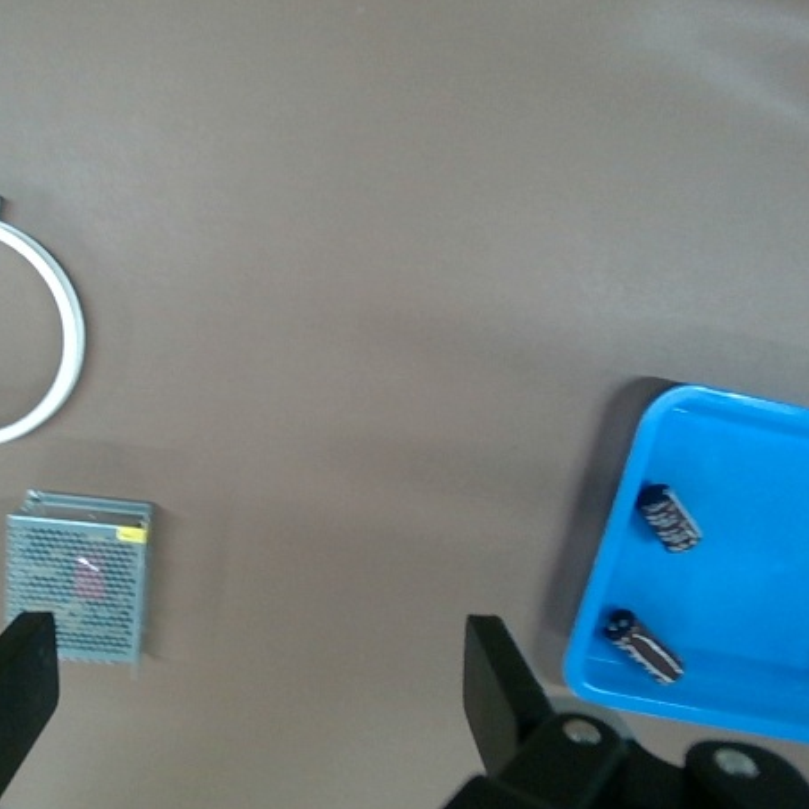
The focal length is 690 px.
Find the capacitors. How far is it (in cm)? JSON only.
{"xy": [668, 517], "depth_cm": 51.4}
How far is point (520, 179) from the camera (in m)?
0.497
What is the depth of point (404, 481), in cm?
53.7
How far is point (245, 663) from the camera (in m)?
0.562
